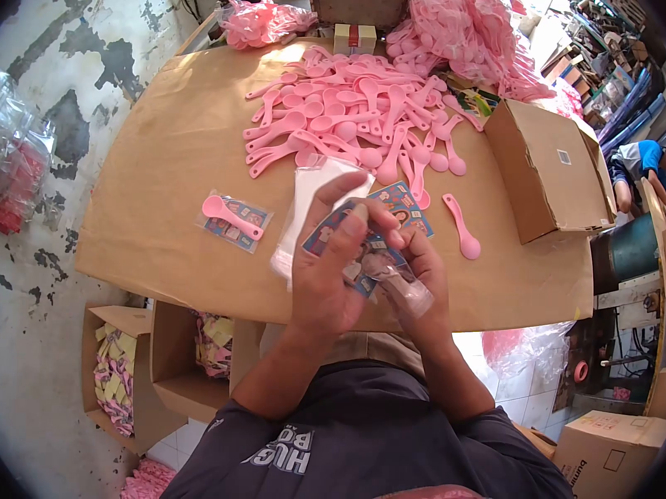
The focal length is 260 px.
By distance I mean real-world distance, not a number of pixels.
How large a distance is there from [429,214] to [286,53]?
0.507m

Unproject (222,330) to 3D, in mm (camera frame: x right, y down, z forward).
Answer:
(-435, 323, 909)

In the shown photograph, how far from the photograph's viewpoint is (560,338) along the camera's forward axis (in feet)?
3.525

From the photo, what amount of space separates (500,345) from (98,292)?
159.6 cm

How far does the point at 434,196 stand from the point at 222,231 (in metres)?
0.339

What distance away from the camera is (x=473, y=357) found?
1.113 m

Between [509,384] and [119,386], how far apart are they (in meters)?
2.061

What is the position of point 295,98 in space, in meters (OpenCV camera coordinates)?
(-0.068, -0.279, 0.411)

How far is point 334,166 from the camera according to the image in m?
0.362

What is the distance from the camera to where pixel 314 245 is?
0.735 feet

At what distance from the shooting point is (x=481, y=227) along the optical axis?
0.368 meters

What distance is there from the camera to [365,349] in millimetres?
474

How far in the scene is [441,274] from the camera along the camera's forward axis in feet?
0.819

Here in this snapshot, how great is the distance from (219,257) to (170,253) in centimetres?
9.8

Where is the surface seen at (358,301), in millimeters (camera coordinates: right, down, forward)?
(25, 51, 248)

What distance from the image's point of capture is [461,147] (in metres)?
0.410

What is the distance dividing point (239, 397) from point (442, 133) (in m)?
0.546

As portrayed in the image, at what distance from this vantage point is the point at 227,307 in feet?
1.134
